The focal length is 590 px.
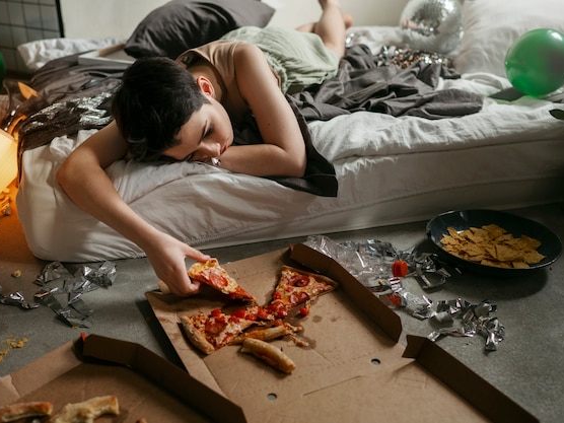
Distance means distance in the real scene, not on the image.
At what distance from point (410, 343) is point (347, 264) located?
439 mm

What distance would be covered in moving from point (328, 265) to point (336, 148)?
410mm

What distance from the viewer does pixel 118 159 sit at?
1668 mm

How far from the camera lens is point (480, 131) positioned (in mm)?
1891

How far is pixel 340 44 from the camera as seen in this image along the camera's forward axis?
245cm

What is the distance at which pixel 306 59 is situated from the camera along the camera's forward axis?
2.12 m

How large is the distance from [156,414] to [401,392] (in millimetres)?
472

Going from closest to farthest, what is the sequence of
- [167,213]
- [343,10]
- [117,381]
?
[117,381]
[167,213]
[343,10]

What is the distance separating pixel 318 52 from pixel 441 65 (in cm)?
55

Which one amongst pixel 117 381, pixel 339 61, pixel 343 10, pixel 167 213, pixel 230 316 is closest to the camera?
pixel 117 381

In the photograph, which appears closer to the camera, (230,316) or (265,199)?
(230,316)

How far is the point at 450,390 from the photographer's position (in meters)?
1.17

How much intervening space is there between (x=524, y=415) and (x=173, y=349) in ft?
2.38

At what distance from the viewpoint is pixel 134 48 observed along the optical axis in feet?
7.50

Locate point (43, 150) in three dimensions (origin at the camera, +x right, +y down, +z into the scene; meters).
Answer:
(-0.70, -0.18, 1.71)

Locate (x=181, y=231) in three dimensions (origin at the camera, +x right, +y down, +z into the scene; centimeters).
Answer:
(-29, 6, 171)

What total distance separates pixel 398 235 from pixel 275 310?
0.62 meters

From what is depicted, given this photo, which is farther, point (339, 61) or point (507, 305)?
point (339, 61)

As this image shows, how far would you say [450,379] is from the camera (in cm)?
117

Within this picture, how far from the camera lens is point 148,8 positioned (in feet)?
10.4

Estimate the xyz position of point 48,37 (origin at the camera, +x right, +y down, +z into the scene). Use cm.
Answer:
(-129, -96, 324)

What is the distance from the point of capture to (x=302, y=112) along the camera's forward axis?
1.91 meters

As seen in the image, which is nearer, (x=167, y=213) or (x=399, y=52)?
(x=167, y=213)
